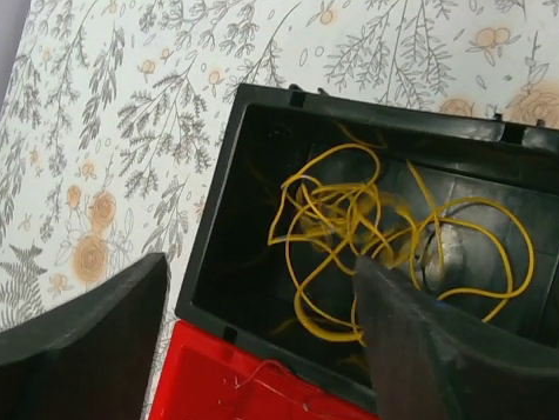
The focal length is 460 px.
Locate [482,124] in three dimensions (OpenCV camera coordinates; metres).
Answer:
(0.075, -0.032, 0.173)

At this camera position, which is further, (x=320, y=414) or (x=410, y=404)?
(x=320, y=414)

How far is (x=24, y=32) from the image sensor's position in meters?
0.445

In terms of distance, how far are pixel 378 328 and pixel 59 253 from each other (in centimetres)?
34.3

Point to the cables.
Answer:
(336, 217)

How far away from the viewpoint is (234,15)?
328 millimetres

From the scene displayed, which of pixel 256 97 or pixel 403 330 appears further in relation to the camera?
pixel 256 97

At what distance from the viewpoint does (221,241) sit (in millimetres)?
229

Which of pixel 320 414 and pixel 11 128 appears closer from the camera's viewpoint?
pixel 320 414

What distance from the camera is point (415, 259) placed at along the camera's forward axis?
0.251m

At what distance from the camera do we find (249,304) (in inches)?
9.76

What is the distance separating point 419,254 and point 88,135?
287 mm

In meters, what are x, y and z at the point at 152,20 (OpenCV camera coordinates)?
(-0.102, -0.152, 0.365)

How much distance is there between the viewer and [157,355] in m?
0.329

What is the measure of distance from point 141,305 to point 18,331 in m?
0.037

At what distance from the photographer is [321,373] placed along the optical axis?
189mm

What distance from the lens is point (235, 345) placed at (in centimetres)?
20.9

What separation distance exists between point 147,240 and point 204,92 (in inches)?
4.63
